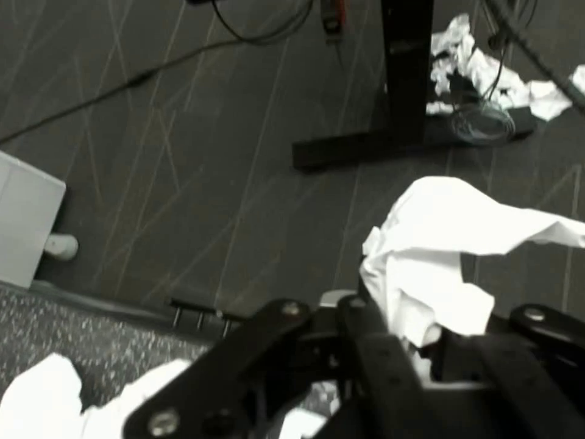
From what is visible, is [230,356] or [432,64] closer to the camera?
[230,356]

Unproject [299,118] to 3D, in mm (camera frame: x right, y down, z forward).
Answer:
(21, -299, 1325)

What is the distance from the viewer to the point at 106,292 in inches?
52.20

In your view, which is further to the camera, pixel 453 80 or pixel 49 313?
pixel 453 80

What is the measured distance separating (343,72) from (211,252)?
0.659m

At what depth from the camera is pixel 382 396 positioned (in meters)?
0.083

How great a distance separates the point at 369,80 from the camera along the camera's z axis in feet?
4.295

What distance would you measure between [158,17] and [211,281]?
0.949m

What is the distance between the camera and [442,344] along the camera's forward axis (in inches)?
5.14

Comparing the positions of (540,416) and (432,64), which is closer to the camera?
(540,416)

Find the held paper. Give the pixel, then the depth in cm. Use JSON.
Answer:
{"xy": [440, 243], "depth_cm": 13.3}

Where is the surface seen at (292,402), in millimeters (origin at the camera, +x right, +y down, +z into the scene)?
(0, 49, 119)

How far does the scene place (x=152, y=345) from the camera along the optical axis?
12.17 inches

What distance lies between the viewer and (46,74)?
5.316 feet

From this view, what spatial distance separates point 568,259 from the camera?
3.466 feet

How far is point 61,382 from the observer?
1.001 ft

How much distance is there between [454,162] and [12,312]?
108.4cm

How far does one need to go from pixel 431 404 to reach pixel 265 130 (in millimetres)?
1304
